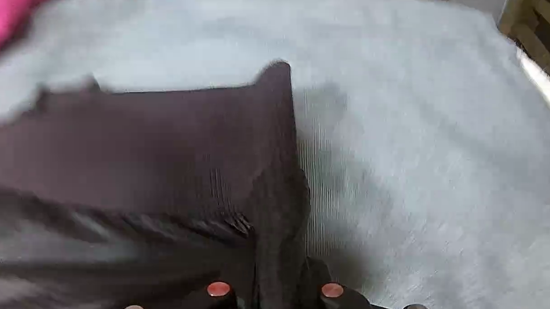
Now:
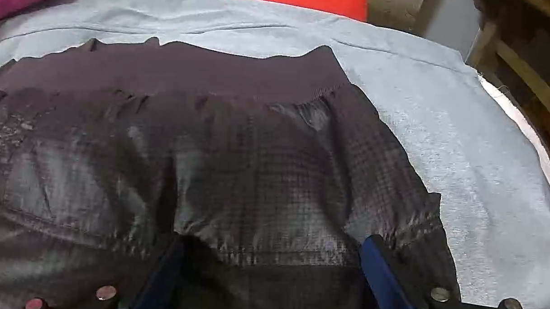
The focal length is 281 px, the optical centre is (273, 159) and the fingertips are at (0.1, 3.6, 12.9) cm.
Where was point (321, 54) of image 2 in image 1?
[269, 79]
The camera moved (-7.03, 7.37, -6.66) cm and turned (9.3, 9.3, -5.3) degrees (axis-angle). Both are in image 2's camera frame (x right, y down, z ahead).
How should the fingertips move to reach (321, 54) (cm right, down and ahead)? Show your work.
Match in image 1: (269, 79)
Lens distortion: small
Corrected for the turn = (269, 79) rotated by (-9.3, -9.3, 5.3) degrees = (229, 124)
Shift in x = 229 − 321 = -92 px
Pixels from centre = 229 − 273 = -44 px
Depth = (focal length × move right − pixels from centre × move ahead) / shift = (281 × (-7.03) − (-44) × (-6.66)) / (-92) = (-1975.43 − 293.04) / (-92) = -2268.47 / (-92) = 24.7 cm
Right of the camera ≈ 4.5 cm
Down from the camera ≈ -9.9 cm
Offset = (right, down, depth) − fingertips = (4.5, -9.9, 24.7) − (0.1, 3.6, 12.9) = (4.4, -13.5, 11.8) cm
If I closed now, would that point be between the fingertips? no
